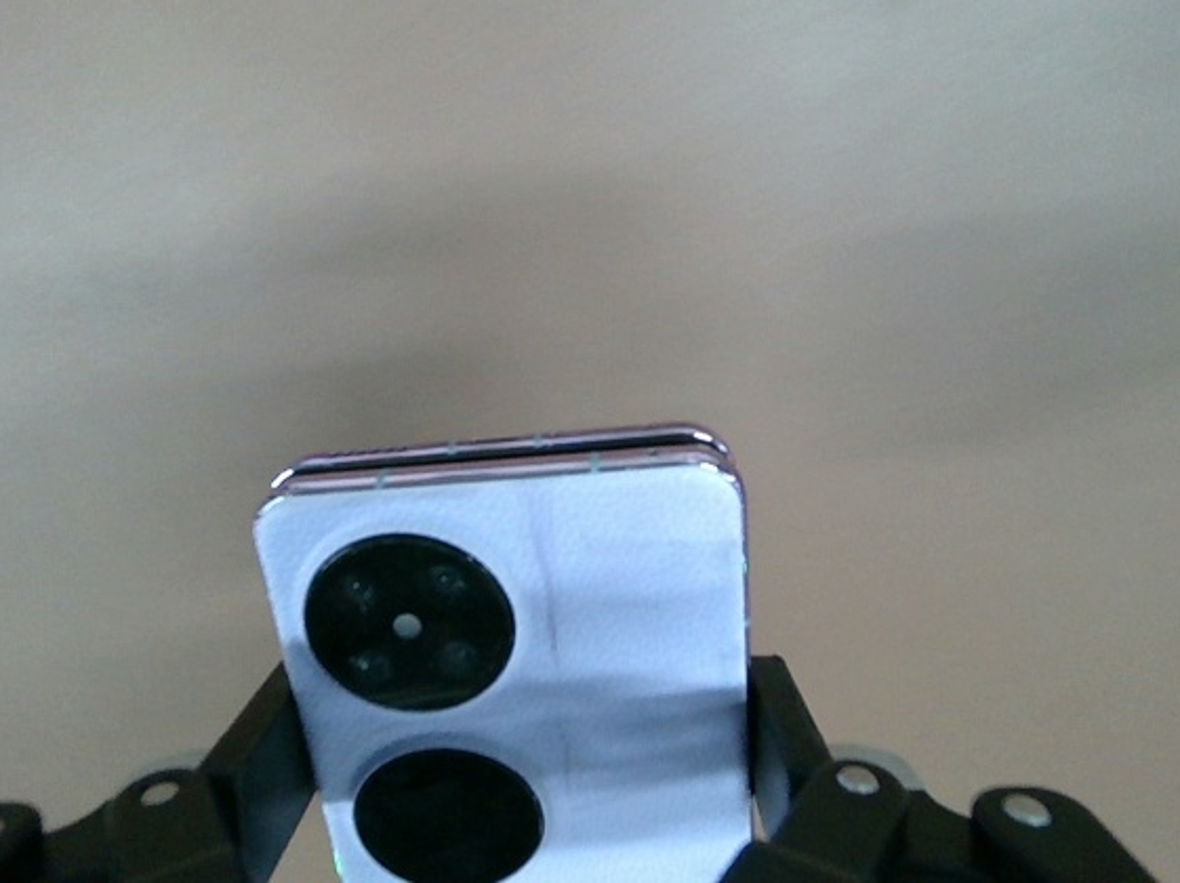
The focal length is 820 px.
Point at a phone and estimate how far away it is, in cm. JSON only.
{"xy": [510, 614], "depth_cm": 12.9}
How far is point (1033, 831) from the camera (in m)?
0.094
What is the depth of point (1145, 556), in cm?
35.3
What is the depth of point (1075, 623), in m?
0.364
